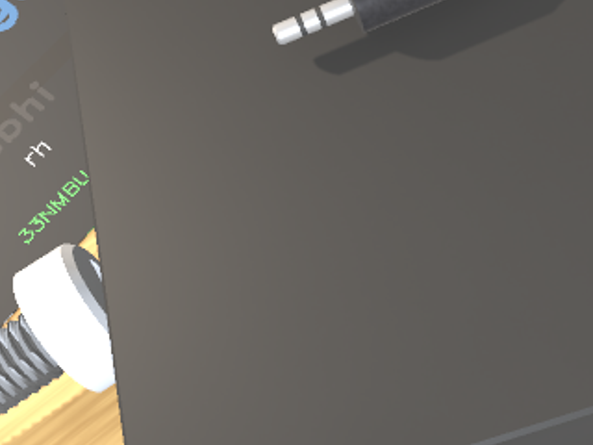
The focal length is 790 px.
<question>Can you estimate how far the box at (464, 156) is from the spot at (123, 284) in cm? No need to be exact. Don't use digits.</question>
<answer>six centimetres</answer>
<question>Has the box at (464, 156) got more than 20 centimetres of space between it and the camera? True or false?</question>
<answer>false</answer>
<question>The spot at (134, 119) closer than 9 centimetres to the lens? True or false?</question>
<answer>false</answer>
<question>What depth does the camera see the spot at (123, 284) at in cm? No need to be exact. Don't use digits.</question>
<answer>thirteen centimetres</answer>
<question>Quick one: depth of the spot at (508, 369) in cm? No need to be exact. Don't use digits.</question>
<answer>eleven centimetres</answer>
<question>How far does the spot at (484, 52) lie from the point of view of this shot in cm? No need to be exact. Don't use digits.</question>
<answer>thirteen centimetres</answer>
<question>Is the spot at (369, 195) nearer to the camera than the spot at (78, 386), or the other way round?</question>
<answer>the spot at (369, 195)</answer>
<question>The spot at (358, 317) is how far from the camera in cm? No need to be exact. Don't use digits.</question>
<answer>twelve centimetres</answer>
